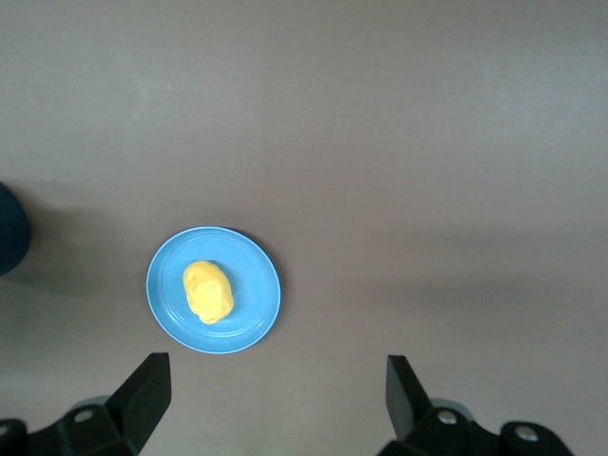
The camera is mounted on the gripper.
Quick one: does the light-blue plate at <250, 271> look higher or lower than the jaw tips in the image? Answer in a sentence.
In the image, the light-blue plate at <250, 271> appears higher than the jaw tips.
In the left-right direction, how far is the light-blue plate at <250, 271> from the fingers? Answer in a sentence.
Lining my fingers up with the light-blue plate at <250, 271> takes a sideways move of 68 mm left.
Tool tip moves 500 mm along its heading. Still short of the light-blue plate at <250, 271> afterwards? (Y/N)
N
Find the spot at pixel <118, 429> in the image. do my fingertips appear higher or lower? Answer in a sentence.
In the image, the fingertips appear higher than the spot at pixel <118, 429>.
